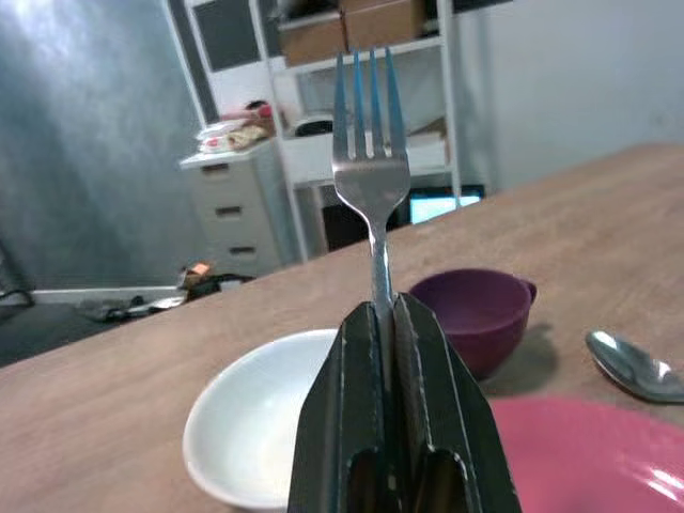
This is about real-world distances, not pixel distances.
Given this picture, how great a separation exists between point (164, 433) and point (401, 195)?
338 mm

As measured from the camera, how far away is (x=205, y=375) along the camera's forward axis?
0.432 metres

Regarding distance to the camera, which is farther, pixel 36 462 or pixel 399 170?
pixel 36 462

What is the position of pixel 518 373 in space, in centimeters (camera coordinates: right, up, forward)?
(13.8, -9.6, 34.0)

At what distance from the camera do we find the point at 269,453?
0.305 meters

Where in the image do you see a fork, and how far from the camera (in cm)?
(371, 159), 13.4 cm

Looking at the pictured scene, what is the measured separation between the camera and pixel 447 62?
3.632 feet

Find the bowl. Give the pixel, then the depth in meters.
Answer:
(257, 429), 0.320 meters

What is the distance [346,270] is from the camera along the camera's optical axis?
58.5 centimetres

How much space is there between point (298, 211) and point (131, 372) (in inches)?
38.69

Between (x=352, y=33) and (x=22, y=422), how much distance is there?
113.5 centimetres

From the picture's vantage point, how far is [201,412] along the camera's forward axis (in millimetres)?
310

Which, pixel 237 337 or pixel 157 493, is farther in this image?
pixel 237 337

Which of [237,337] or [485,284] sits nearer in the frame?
[485,284]

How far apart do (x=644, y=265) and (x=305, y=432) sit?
0.494 meters

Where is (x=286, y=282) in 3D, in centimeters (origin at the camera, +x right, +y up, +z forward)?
(-7.8, -4.1, 59.3)

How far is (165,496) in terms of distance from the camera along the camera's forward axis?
0.306 m

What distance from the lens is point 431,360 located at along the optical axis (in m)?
0.074

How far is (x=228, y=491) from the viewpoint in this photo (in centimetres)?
25.2
